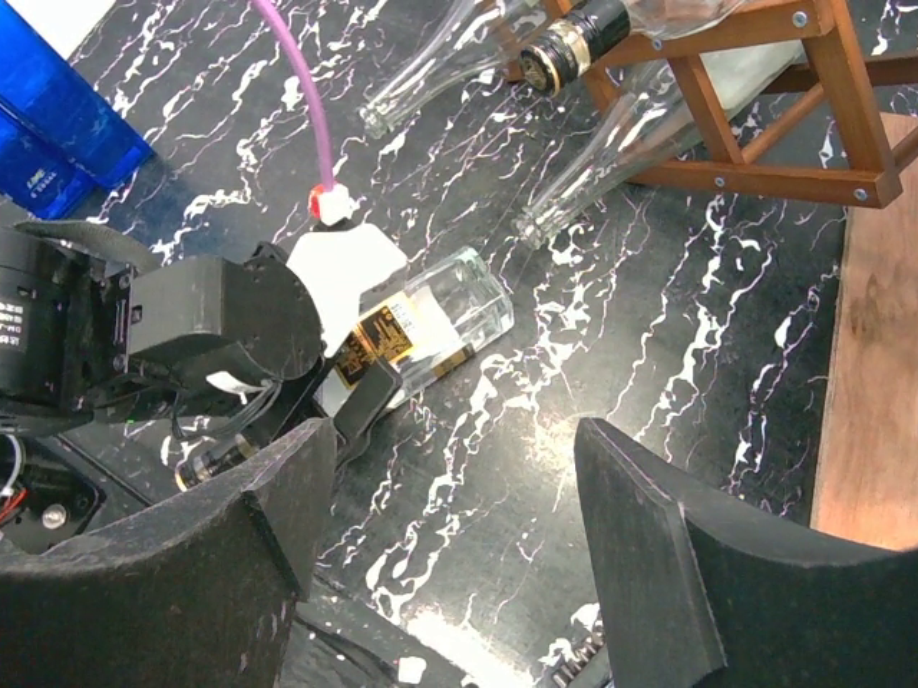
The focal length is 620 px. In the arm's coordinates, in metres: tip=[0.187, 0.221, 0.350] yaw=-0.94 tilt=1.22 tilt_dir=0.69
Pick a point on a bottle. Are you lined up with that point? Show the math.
Bottle: pixel (475, 53)
Going straight down, the gripper lands at: (520, 523)
Offset right in the picture ≈ -0.016 m
Offset up in the picture ≈ 0.356 m
Picture right, in the arm's axes = (cos(yaw), sin(yaw)) = (cos(-0.94), sin(-0.94)) = (0.590, -0.808)
Picture up, in the arm's axes = (-sin(yaw), cos(yaw)) = (0.808, 0.590)
Move = offset right × picture right + offset up × picture up = -0.016 × (0.590, -0.808) + 0.356 × (0.808, 0.590) = (0.278, 0.223) m
New position = tip + move = (0.187, 0.221) + (0.278, 0.223) = (0.465, 0.444) m
Distance to move = √(0.278² + 0.223²) = 0.356 m
Lined up (within 0.02 m)? 0.356 ≥ 0.02, so no
